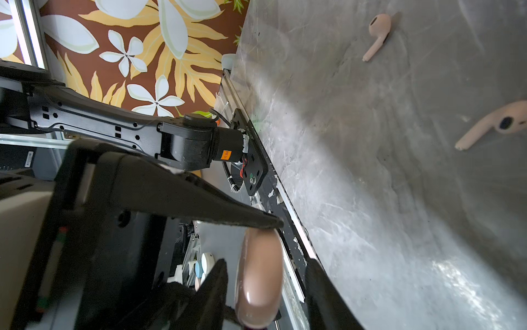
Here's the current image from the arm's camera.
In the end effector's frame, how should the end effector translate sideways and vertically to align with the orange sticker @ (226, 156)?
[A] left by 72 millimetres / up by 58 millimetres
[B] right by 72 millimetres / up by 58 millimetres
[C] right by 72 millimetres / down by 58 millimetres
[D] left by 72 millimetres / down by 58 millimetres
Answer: [D] left by 72 millimetres / down by 58 millimetres
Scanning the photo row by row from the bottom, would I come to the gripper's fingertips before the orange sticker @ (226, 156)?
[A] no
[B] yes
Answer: [B] yes
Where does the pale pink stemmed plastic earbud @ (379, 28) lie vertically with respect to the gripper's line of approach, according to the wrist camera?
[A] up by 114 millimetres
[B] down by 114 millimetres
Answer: [A] up by 114 millimetres
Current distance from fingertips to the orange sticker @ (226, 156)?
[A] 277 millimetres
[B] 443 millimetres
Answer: [A] 277 millimetres
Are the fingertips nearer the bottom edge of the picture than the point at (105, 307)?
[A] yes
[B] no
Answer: [B] no
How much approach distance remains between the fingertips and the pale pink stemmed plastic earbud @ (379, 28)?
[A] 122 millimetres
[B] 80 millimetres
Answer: [A] 122 millimetres
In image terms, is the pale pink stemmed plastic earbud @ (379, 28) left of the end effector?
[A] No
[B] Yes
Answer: [A] No
